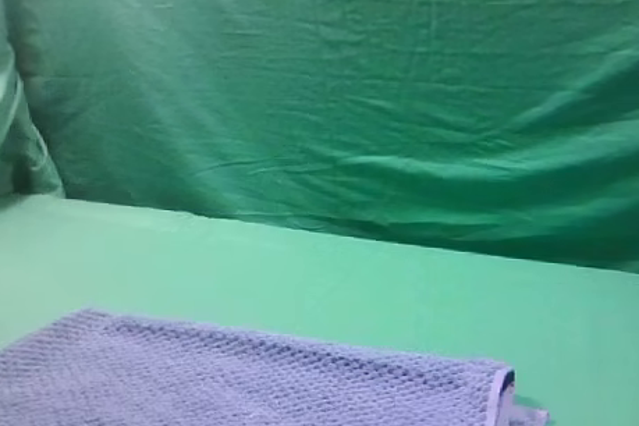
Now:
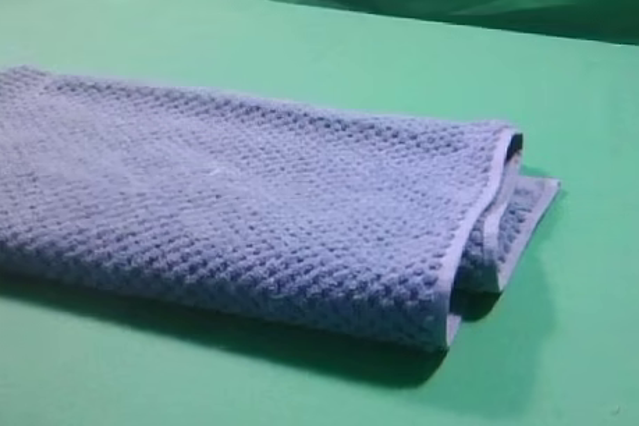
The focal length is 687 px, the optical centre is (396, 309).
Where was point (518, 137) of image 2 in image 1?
[510, 374]
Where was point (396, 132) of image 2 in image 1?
[405, 371]
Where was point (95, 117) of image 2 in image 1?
[149, 358]
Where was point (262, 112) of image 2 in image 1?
[291, 352]
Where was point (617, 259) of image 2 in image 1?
out of view
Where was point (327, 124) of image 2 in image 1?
[347, 363]
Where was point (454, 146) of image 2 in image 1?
[455, 384]
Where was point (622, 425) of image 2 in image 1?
out of view
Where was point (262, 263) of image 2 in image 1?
out of view
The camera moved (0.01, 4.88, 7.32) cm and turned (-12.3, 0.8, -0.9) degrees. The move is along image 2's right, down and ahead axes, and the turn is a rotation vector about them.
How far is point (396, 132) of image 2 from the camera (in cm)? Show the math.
Match in image 1: (405, 371)
Lens distortion: small
With the camera's turn undone = (405, 371) rotated by (12.3, -0.8, 0.9) degrees = (396, 223)
Parallax in y = 223 − 132 = 91 px
Pixels from centre = 223 − 309 = -86 px
Depth = (focal length × move down − pixels from centre × move ahead) / parallax = (687 × 4.88 − (-86) × 7.32) / 91 = (3352.56 − (-629.52)) / 91 = 3982.08 / 91 = 43.8 cm
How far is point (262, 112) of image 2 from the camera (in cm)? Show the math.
Match in image 1: (291, 352)
Lens distortion: small
With the camera's turn undone = (291, 352) rotated by (12.3, -0.8, 0.9) degrees = (281, 202)
Parallax in y = 202 − 112 = 90 px
Pixels from centre = 202 − 309 = -107 px
Depth = (focal length × move down − pixels from centre × move ahead) / parallax = (687 × 4.88 − (-107) × 7.32) / 90 = (3352.56 − (-783.24)) / 90 = 4135.8 / 90 = 46.0 cm
